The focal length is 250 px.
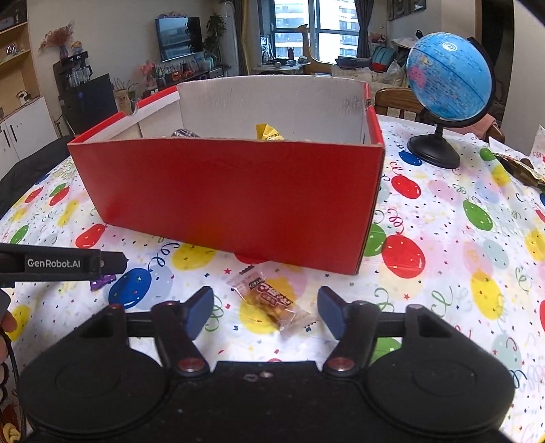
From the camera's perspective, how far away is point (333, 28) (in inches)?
130.85

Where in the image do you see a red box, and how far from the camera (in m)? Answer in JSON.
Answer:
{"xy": [225, 198], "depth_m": 0.164}

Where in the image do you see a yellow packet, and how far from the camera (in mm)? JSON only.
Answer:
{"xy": [269, 133], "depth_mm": 215}

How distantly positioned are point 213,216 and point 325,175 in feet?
0.29

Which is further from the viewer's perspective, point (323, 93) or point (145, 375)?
point (323, 93)

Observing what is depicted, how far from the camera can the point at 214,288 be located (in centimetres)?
18.6

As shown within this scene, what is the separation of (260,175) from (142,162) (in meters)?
0.09

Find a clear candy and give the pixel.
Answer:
(273,302)

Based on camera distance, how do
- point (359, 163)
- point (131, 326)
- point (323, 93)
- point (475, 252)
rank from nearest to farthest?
point (131, 326) → point (359, 163) → point (475, 252) → point (323, 93)

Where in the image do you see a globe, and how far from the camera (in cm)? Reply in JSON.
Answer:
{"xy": [446, 83], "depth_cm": 21.7}

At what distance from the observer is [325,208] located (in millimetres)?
146

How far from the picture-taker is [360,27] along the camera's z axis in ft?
10.12

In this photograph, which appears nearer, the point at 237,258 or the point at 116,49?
the point at 237,258

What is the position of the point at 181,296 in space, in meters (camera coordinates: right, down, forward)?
(-0.066, 0.049, 0.182)

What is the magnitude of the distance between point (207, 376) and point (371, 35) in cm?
488.1

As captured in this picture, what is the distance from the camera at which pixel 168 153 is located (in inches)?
5.82

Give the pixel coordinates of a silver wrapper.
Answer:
(184, 133)

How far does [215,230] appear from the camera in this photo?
19.4 cm

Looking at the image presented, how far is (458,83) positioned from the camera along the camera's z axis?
20.5cm

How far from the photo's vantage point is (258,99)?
0.31 m

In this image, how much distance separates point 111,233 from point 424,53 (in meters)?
0.44

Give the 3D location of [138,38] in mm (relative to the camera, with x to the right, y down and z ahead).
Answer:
(-1601, -2402, 2149)
